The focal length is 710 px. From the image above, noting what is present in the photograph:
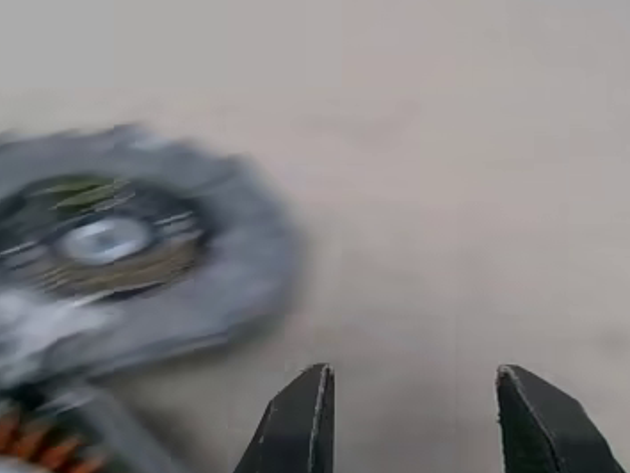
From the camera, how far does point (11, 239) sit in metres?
0.149

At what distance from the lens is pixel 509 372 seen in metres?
0.092

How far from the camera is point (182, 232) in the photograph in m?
0.162

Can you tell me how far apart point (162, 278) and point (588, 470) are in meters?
0.099

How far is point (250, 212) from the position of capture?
6.57 inches

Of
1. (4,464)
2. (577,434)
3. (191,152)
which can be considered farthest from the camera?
(191,152)

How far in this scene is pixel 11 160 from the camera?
6.56 inches

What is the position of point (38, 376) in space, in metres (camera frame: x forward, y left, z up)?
(0.118, 0.047, -0.024)

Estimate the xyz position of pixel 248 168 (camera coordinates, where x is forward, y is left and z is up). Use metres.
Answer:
(0.189, 0.018, 0.018)

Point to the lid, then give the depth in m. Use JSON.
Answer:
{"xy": [93, 242], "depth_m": 0.155}

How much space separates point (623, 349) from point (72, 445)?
0.124 meters

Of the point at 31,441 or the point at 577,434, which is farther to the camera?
the point at 31,441

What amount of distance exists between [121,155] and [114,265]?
0.039 meters

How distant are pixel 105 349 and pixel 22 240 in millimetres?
40

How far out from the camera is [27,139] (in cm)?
18.5

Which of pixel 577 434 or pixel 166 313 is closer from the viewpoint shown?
pixel 577 434

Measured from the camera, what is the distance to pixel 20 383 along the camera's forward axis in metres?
0.118

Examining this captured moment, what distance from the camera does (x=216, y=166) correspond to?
0.180 m
